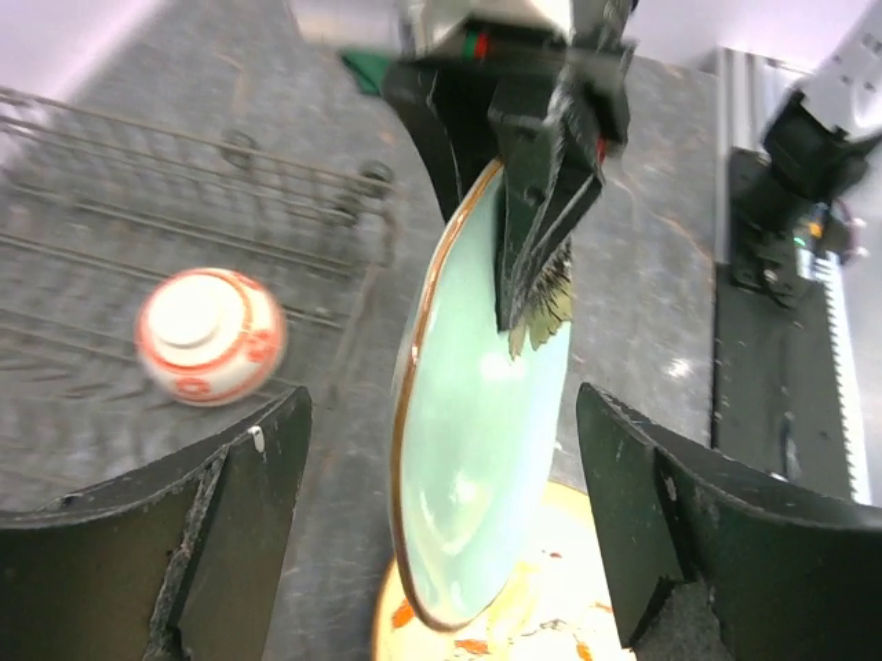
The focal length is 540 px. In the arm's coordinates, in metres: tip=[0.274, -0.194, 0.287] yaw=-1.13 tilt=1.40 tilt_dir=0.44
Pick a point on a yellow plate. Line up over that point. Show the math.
Yellow plate: pixel (553, 612)
Going straight down, the gripper lands at: (436, 454)
Offset right in the picture ≈ 0.087 m
Offset up in the picture ≈ -0.042 m
Picture right, in the arm's axes = (cos(yaw), sin(yaw)) = (cos(-1.13), sin(-1.13)) = (0.427, -0.904)
Picture up, in the arm's axes = (-sin(yaw), cos(yaw)) = (0.904, 0.427)
Move = offset right × picture right + offset up × picture up = 0.087 × (0.427, -0.904) + (-0.042) × (0.904, 0.427) = (-0.001, -0.097) m
Target = tip + move = (0.274, -0.194) + (-0.001, -0.097) = (0.273, -0.291) m
Distance to move = √((-0.001)² + (-0.097)²) = 0.097 m
Lined up before moving (within 0.02 m)? 0.097 ≥ 0.02, so no
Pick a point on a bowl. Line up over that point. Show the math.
Bowl: pixel (210, 329)
Going straight down, the gripper lands at: (436, 454)
Offset right in the picture ≈ -0.159 m
Offset up in the picture ≈ 0.135 m
Picture right, in the arm's axes = (cos(yaw), sin(yaw)) = (cos(-1.13), sin(-1.13)) = (0.427, -0.904)
Picture up, in the arm's axes = (-sin(yaw), cos(yaw)) = (0.904, 0.427)
Move = offset right × picture right + offset up × picture up = -0.159 × (0.427, -0.904) + 0.135 × (0.904, 0.427) = (0.054, 0.201) m
Target = tip + move = (0.274, -0.194) + (0.054, 0.201) = (0.328, 0.007) m
Distance to move = √(0.054² + 0.201²) = 0.208 m
Lined up before moving (within 0.02 m)? 0.208 ≥ 0.02, so no
